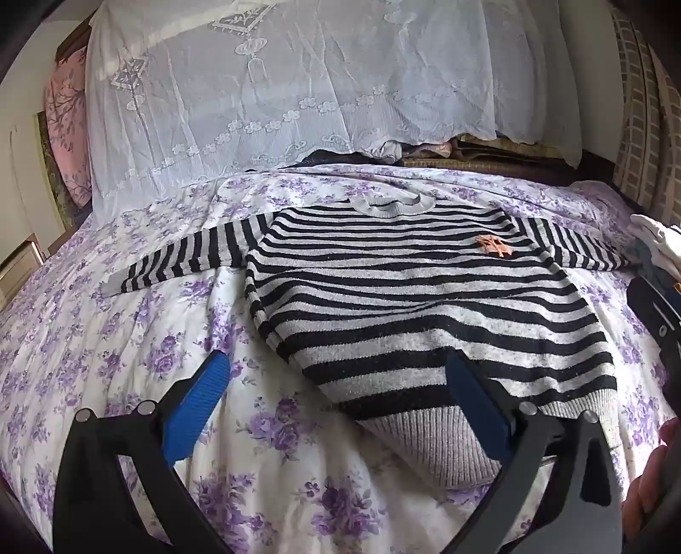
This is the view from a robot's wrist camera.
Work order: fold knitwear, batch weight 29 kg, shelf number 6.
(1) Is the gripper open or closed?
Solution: It is open
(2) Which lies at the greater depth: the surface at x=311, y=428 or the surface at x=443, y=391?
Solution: the surface at x=311, y=428
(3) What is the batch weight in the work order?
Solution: The batch weight is 29 kg.
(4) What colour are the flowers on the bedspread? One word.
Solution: Purple
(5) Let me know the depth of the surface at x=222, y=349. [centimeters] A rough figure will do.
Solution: roughly 21 cm
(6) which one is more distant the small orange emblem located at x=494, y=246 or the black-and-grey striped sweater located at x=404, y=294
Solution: the small orange emblem
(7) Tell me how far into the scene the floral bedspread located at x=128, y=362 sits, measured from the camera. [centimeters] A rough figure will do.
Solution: roughly 19 cm
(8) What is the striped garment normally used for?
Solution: Keeping the upper body warm
